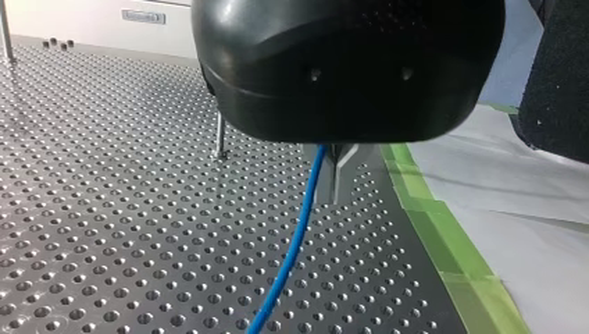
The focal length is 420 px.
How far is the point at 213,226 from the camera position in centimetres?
35.3

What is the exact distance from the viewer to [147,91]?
61.8cm

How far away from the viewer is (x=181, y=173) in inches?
16.70

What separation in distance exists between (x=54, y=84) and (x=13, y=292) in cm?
41.3

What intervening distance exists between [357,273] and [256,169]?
178 mm

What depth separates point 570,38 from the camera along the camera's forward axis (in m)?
0.669

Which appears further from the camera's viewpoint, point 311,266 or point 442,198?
point 442,198

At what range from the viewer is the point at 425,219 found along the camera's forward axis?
416 mm

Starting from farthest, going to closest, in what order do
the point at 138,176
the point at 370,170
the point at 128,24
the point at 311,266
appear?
the point at 128,24, the point at 370,170, the point at 138,176, the point at 311,266

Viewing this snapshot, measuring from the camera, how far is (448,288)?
0.329 metres

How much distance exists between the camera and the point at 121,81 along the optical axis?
0.637 m

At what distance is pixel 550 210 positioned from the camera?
1.601ft

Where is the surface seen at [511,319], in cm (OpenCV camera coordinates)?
(15.6, 10.2, 31.0)

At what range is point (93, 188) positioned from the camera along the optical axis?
1.241ft

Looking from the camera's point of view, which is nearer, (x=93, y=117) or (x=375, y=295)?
(x=375, y=295)

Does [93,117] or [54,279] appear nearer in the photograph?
[54,279]

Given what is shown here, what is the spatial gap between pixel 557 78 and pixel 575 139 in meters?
0.105

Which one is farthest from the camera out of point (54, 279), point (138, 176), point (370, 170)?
point (370, 170)

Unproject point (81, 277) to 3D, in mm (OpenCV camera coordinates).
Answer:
(-147, 65, 285)

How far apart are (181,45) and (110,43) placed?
19.8 centimetres

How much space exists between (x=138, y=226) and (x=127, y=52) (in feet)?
1.798

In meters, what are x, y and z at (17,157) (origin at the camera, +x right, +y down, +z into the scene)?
(-0.268, -0.021, 0.402)

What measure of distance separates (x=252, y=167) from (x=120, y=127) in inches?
6.74
